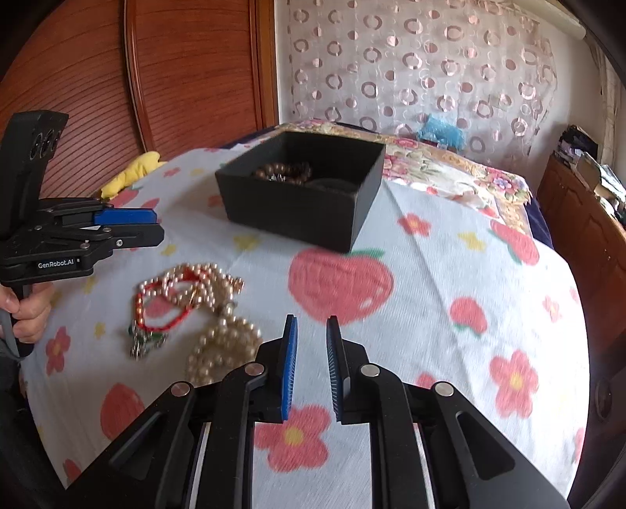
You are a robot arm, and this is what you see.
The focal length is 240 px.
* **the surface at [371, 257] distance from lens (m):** 0.192
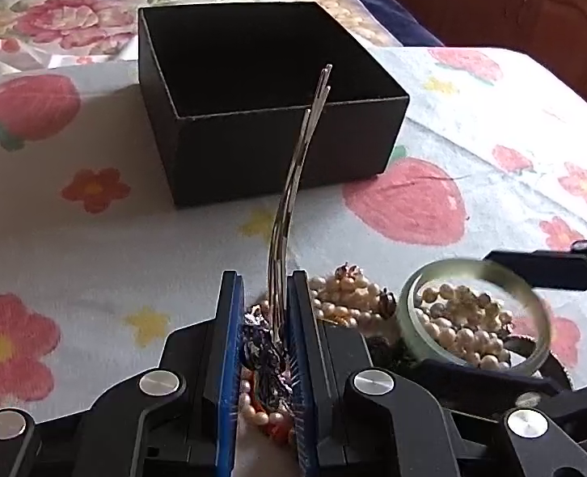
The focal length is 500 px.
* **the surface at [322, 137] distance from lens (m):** 0.248
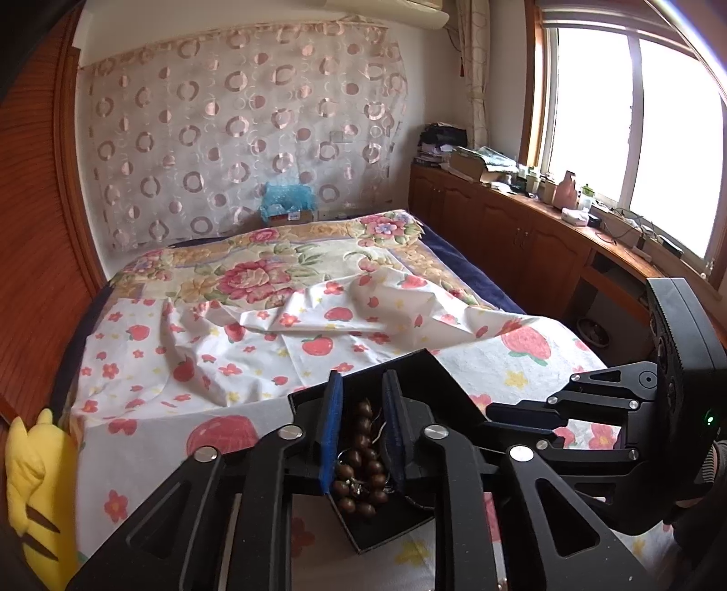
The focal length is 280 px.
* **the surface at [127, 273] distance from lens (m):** 0.833
